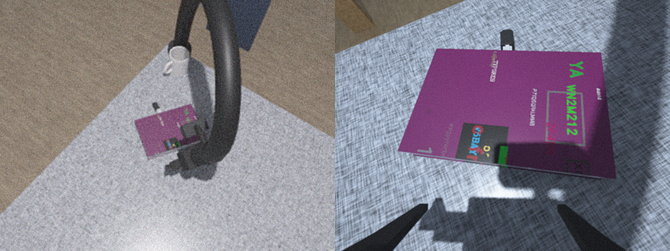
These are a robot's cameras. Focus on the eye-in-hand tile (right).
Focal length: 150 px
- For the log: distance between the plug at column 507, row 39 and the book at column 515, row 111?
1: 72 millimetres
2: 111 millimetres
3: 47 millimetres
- 2
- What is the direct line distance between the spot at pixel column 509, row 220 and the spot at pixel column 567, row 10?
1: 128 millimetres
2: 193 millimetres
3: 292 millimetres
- 3
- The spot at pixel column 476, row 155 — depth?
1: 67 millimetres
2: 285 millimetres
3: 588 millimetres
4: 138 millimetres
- 4
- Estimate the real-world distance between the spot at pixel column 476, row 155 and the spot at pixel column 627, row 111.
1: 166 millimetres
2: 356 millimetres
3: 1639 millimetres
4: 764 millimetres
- 1
